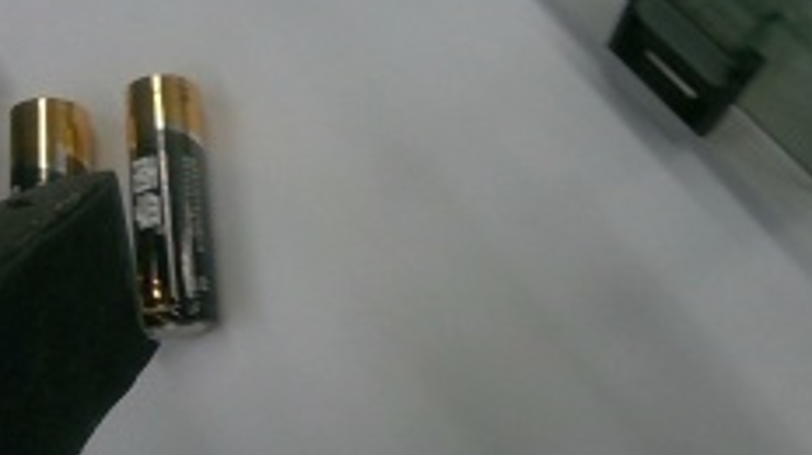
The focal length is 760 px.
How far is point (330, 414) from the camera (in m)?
0.13
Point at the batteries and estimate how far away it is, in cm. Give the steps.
Position in the image: (166, 197)
Edges: (161, 74), (179, 325)
Size in pixels = sqrt((179 - 161)^2 + (325 - 74)^2) = 252 px
Actual size: about 4.8 cm
Distance = focal length * actual size / size in pixels = 760 * 4.8 / 252 = 14.5 cm
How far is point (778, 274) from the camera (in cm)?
13.7
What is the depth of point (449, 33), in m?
0.16
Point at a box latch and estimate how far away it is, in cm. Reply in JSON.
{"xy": [684, 47], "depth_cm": 13.2}
